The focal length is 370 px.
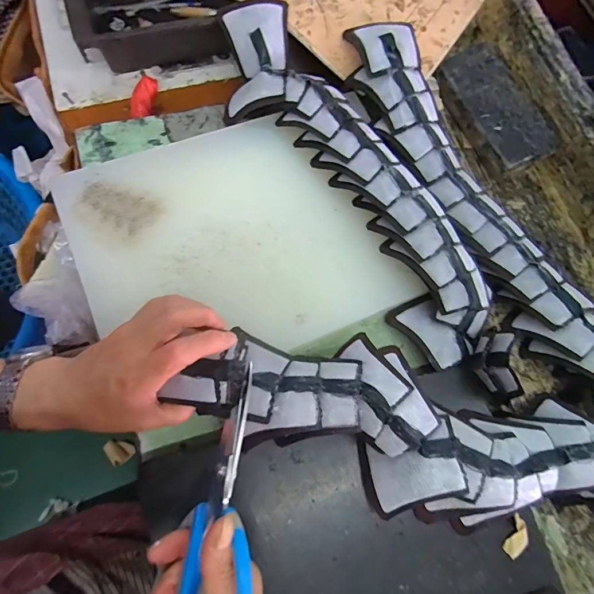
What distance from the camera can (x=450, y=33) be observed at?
44.3cm

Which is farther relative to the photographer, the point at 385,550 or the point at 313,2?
the point at 313,2

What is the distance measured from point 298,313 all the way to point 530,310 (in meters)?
0.24

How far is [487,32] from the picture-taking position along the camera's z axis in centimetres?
50.5

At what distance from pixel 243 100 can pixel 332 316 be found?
257 millimetres

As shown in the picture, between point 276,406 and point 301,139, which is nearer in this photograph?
point 276,406

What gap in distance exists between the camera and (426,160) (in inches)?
15.90

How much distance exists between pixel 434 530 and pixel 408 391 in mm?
126

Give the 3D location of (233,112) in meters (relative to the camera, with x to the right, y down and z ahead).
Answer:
(-0.071, -0.205, 0.414)

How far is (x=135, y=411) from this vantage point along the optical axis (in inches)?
10.17

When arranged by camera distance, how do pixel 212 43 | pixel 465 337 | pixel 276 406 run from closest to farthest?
pixel 276 406 → pixel 465 337 → pixel 212 43

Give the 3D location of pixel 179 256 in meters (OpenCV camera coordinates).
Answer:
(-0.113, -0.039, 0.359)

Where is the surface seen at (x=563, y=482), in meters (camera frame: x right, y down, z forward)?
(0.224, 0.156, 0.313)

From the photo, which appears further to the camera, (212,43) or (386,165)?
(212,43)

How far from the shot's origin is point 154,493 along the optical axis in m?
0.29

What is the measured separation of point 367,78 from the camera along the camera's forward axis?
1.336ft

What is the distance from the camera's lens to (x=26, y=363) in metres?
0.27

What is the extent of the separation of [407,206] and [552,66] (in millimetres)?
263

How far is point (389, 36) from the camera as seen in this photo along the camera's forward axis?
401 millimetres

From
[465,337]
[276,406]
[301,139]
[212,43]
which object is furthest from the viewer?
[212,43]

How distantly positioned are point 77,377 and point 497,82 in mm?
540

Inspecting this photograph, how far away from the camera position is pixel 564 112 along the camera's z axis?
42.3cm

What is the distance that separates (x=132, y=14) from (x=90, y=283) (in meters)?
0.37
